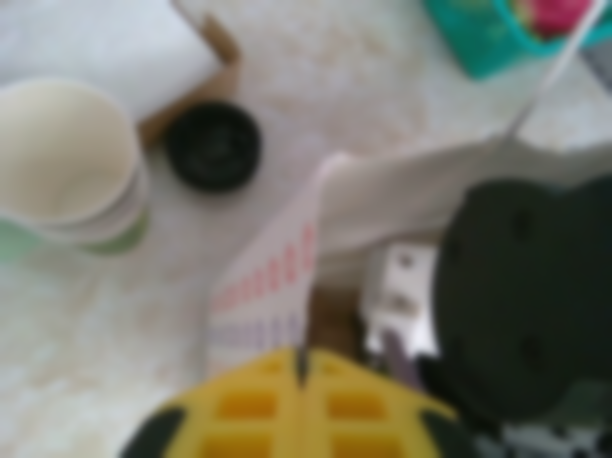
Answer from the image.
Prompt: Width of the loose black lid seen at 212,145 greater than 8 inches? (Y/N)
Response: N.

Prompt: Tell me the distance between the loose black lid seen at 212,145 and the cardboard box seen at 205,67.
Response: Approx. 3.3 inches.

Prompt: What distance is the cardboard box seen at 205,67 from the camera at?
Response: Approx. 15.1 inches.

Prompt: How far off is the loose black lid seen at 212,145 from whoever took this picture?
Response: Approx. 14.7 inches.

